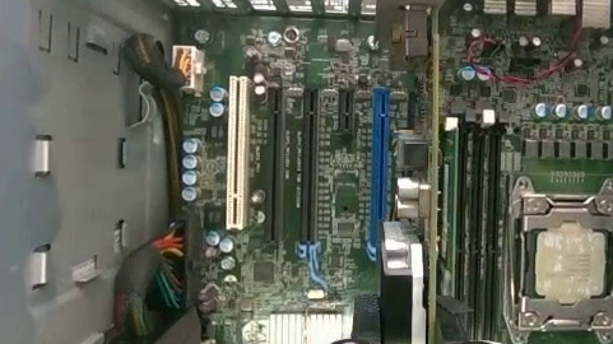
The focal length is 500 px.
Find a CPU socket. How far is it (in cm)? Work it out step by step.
Position in the image: (566, 269)
Endpoints: (566, 195), (566, 330)
Size in pixels = 330 − 195 = 135 px
Real size ≈ 8.2 cm
Distance from the camera = focal length × real size / size in pixels = 500 × 8.2 / 135 = 30.4 cm
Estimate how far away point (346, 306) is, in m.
0.297
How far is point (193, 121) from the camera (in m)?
0.291
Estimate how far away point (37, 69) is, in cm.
16.7
